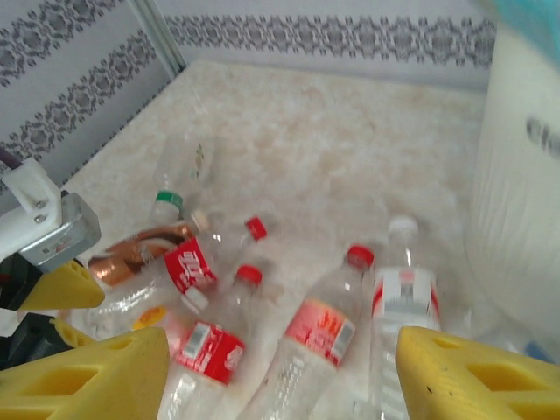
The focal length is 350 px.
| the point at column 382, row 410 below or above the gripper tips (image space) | below |
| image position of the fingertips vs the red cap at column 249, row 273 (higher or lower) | lower |
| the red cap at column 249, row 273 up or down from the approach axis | down |
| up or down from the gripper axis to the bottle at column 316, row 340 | down |
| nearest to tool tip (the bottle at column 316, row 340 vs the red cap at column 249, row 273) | bottle |
